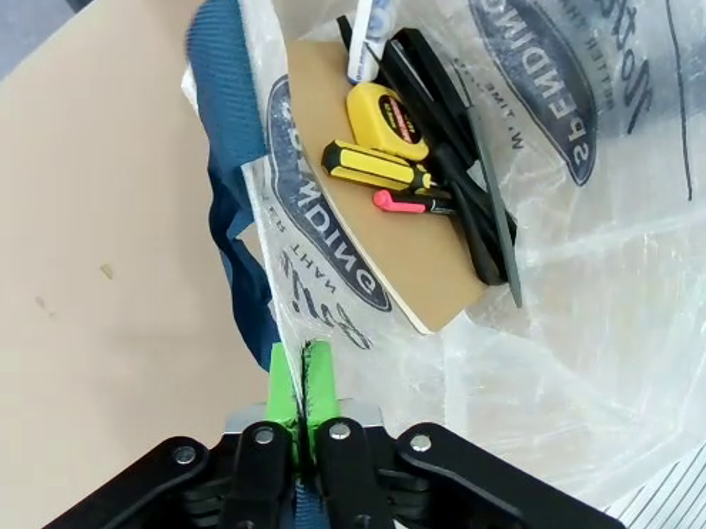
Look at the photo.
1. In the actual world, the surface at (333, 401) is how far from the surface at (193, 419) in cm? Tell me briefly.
My estimate is 25.9cm.
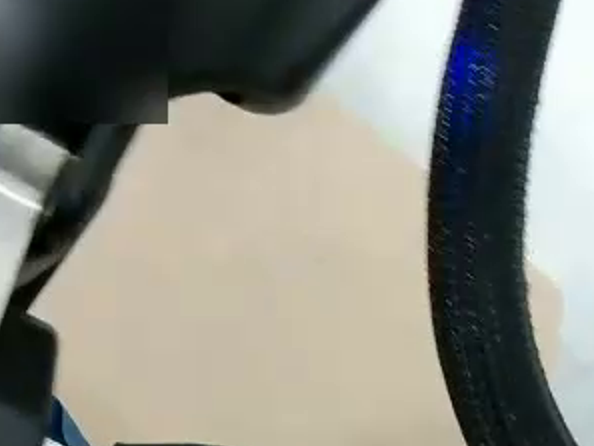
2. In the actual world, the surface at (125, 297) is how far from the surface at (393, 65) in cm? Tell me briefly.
My estimate is 61.7cm.
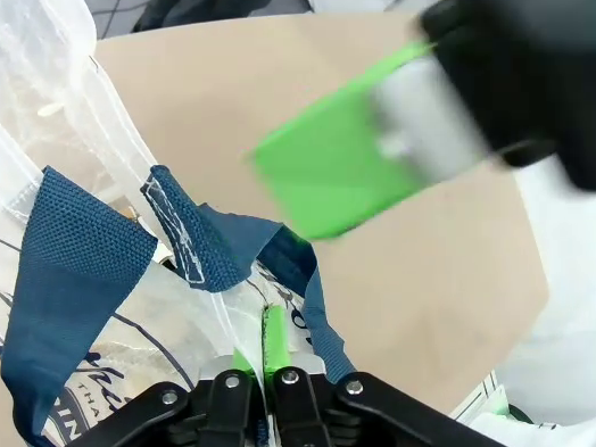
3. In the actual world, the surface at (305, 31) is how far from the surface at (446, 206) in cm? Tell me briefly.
My estimate is 32.0cm.
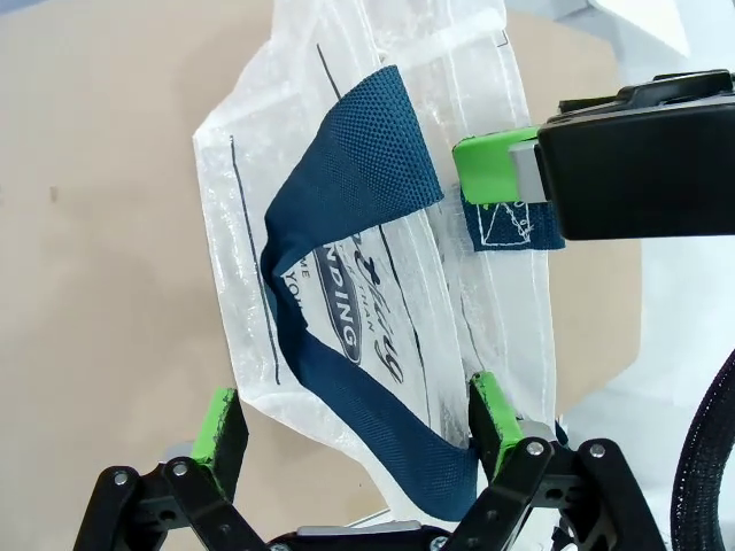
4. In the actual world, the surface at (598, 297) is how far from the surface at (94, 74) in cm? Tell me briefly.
My estimate is 70.1cm.
